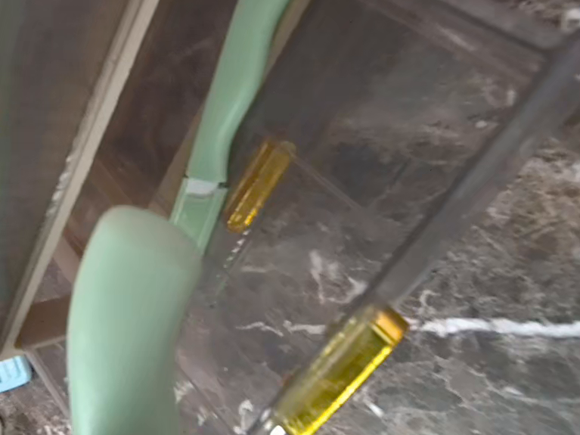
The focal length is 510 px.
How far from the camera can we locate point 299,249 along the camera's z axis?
1.003 feet

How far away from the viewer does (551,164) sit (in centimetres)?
25.1

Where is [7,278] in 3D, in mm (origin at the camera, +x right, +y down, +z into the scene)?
(-101, 21, 165)

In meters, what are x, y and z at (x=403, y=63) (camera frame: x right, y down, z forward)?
(0.049, -0.069, 0.273)

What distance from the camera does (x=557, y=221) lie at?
252 mm

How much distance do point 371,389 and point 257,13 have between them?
190 millimetres

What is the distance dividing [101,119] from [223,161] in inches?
2.69

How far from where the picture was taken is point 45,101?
0.13 meters

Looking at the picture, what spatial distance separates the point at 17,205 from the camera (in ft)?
0.48

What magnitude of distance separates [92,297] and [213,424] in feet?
0.98

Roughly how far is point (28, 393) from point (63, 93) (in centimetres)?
42.7

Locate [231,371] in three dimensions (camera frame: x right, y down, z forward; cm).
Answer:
(-4.0, 9.3, 33.6)

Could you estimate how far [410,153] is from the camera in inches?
10.83

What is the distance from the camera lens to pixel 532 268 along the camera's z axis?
0.843 ft

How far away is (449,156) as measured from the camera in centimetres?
26.8

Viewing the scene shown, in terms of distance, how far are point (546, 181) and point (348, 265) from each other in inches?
3.56

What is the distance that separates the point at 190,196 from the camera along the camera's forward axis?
21.5cm
